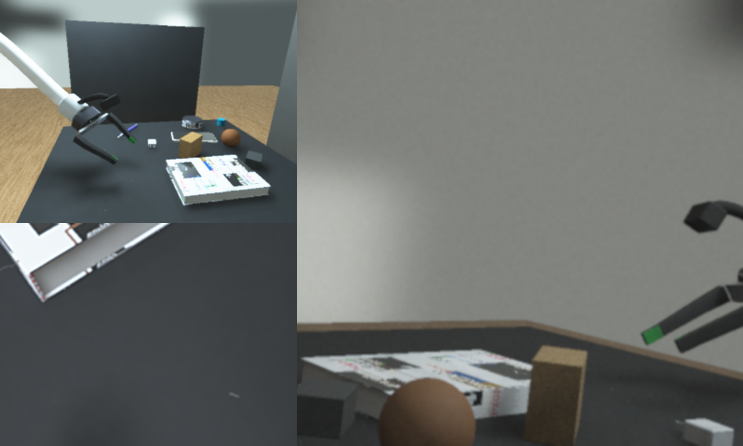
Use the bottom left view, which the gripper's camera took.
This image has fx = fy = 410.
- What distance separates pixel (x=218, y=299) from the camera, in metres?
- 0.206m
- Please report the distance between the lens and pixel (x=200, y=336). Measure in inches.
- 7.8in
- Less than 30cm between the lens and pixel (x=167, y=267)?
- yes
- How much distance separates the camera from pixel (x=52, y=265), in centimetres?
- 20.4cm
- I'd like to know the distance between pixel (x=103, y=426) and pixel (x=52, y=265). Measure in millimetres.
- 83mm
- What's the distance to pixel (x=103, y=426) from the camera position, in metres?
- 0.180m
